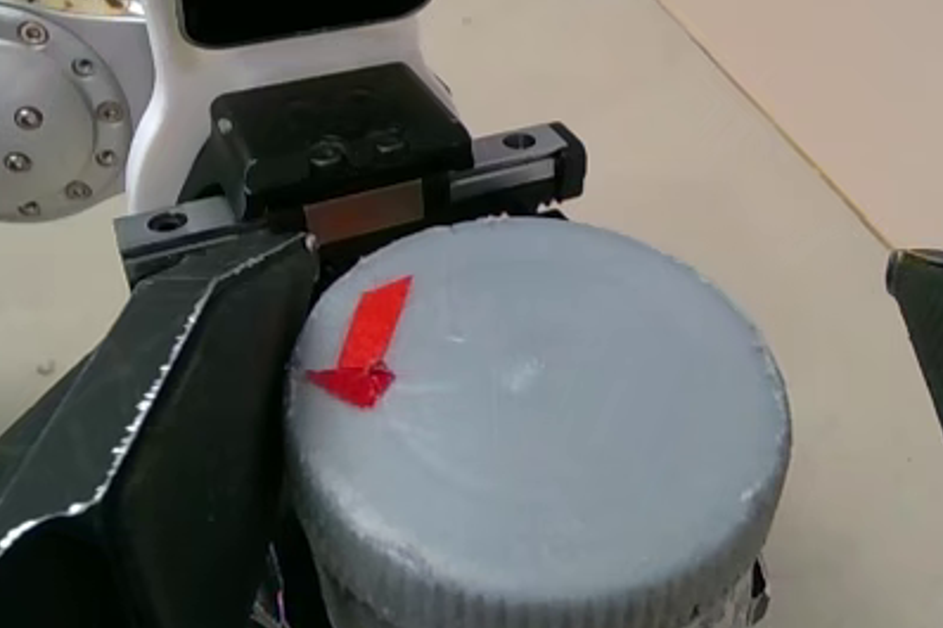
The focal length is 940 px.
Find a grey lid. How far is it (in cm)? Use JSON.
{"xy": [560, 477], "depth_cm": 7.9}
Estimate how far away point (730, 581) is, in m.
0.079
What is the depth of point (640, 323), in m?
0.094
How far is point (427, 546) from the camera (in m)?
0.073
